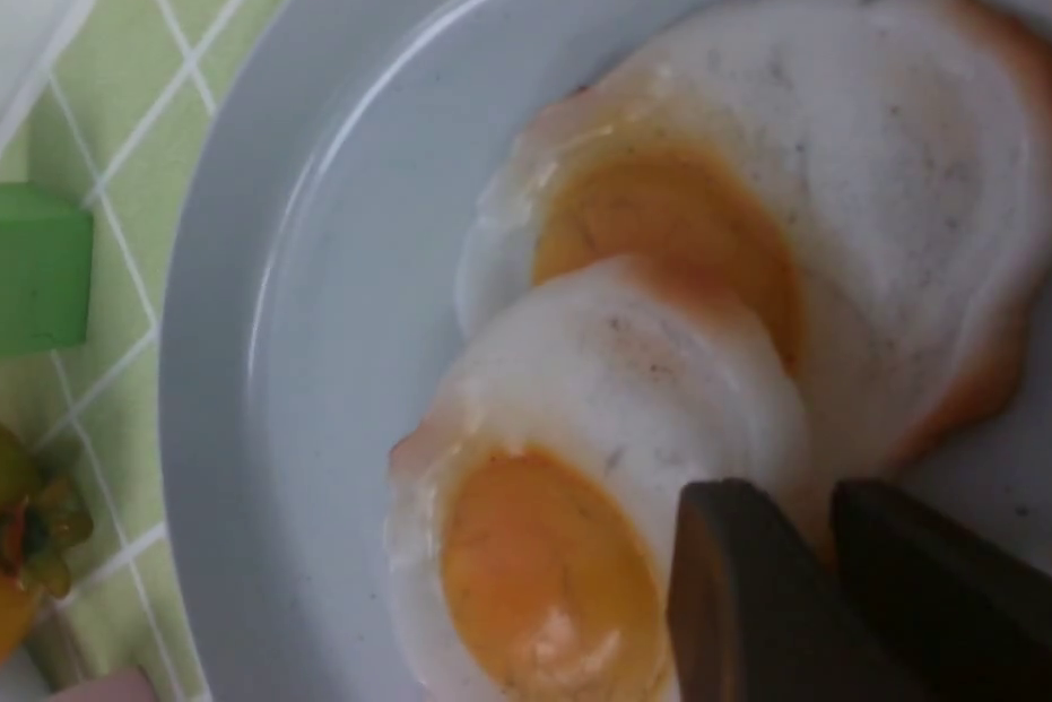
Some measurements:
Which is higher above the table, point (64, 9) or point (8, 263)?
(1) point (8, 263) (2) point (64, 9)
(1)
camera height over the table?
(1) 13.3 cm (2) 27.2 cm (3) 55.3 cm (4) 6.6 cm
(1)
